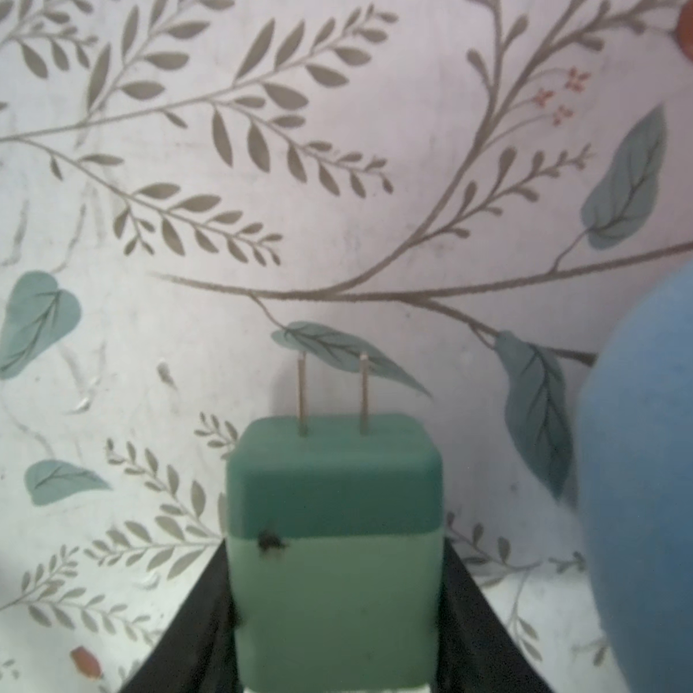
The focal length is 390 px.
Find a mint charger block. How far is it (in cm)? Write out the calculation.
Position in the image: (301, 636)
Opposite edges: (229, 556), (442, 551)
Apparent size = sqrt((442 - 229)^2 + (556 - 551)^2) = 213 px
Real size ≈ 4.1 cm
Distance = focal length * real size / apparent size = 390 * 4.1 / 213 = 7.5 cm
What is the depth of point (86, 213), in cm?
9.9
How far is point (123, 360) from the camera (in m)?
0.101
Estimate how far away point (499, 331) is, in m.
0.094
